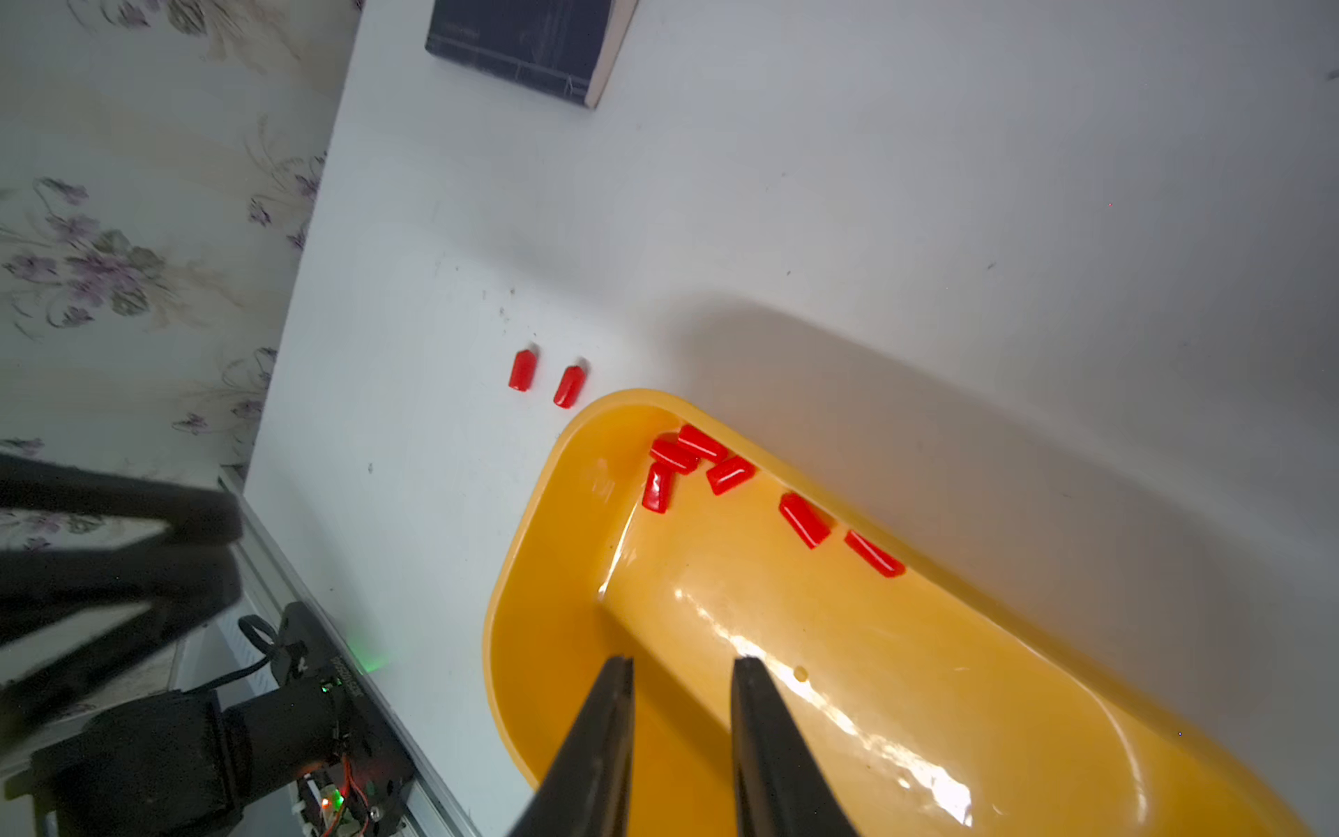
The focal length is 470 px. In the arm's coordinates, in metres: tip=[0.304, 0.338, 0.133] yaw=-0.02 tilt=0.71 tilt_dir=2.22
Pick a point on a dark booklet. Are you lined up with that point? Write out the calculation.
Dark booklet: pixel (546, 44)
Spot straight below the gripper: (808, 562)
Error right in the picture ≈ -0.146 m
Error up in the picture ≈ 0.271 m
Picture right, in the arm's axes = (cos(yaw), sin(yaw)) = (cos(-0.02), sin(-0.02)) = (1.000, -0.020)
Picture up, in the arm's axes = (-sin(yaw), cos(yaw)) = (0.020, 1.000)
Move = error right * picture right + error up * picture up = -0.146 * (1.000, -0.020) + 0.271 * (0.020, 1.000) = (-0.141, 0.274) m
Target = tip + move = (0.304, 0.338) + (-0.141, 0.274) = (0.163, 0.612) m
Distance to move = sqrt((-0.141)^2 + 0.274^2) = 0.308 m
Lined up (within 0.02 m)? 0.308 >= 0.02, so no
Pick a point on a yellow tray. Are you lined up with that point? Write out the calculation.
Yellow tray: pixel (959, 722)
Spot straight below the gripper: (808, 562)
Error right in the picture ≈ 0.055 m
Error up in the picture ≈ -0.049 m
Picture right, in the arm's axes = (cos(yaw), sin(yaw)) = (cos(-0.02), sin(-0.02)) = (1.000, -0.020)
Picture up, in the arm's axes = (-sin(yaw), cos(yaw)) = (0.020, 1.000)
Move = error right * picture right + error up * picture up = 0.055 * (1.000, -0.020) + (-0.049) * (0.020, 1.000) = (0.054, -0.050) m
Target = tip + move = (0.304, 0.338) + (0.054, -0.050) = (0.358, 0.288) m
Distance to move = sqrt(0.054^2 + (-0.050)^2) = 0.074 m
Lined up (within 0.02 m)? 0.074 >= 0.02, so no
